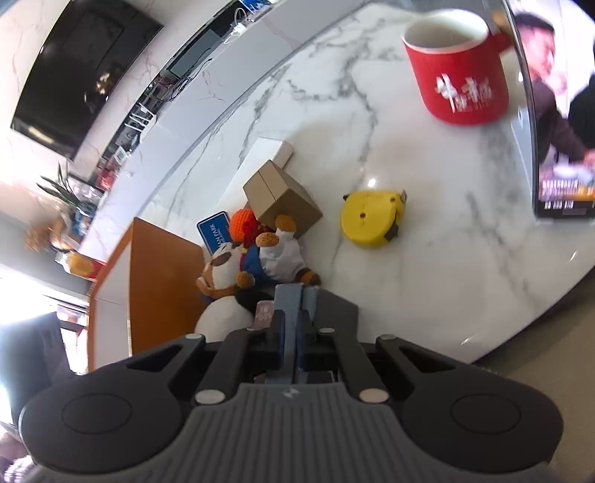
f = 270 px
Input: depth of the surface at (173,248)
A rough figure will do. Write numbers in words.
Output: thirty-five centimetres
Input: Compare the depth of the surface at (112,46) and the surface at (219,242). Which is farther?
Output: the surface at (112,46)
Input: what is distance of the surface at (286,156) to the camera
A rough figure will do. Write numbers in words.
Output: thirty-four centimetres
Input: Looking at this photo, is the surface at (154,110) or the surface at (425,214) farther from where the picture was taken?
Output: the surface at (154,110)
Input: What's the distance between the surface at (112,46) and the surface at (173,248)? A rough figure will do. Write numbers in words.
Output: four hundred forty-eight centimetres
